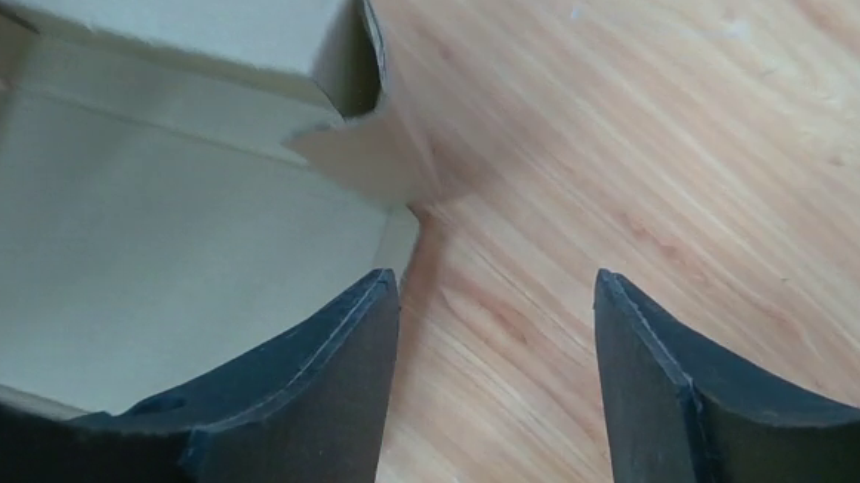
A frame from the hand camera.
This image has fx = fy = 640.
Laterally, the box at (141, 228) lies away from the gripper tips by 16.0cm left.
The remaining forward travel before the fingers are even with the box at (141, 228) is 9.9cm.
